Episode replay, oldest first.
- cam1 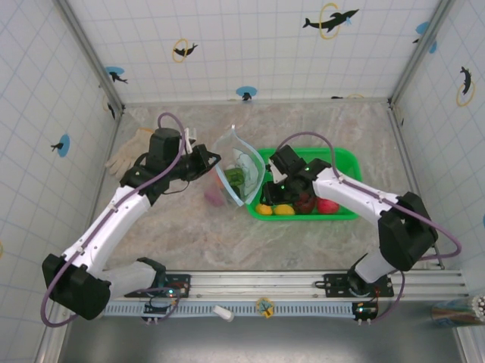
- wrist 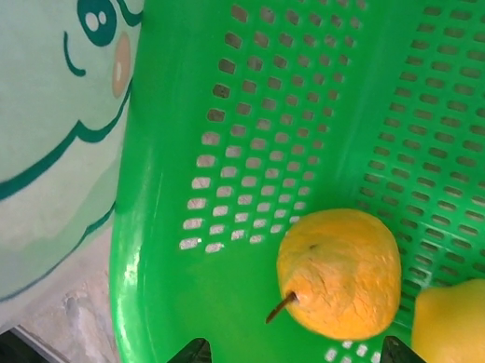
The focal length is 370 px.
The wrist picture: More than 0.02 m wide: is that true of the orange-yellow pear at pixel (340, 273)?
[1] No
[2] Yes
[2]
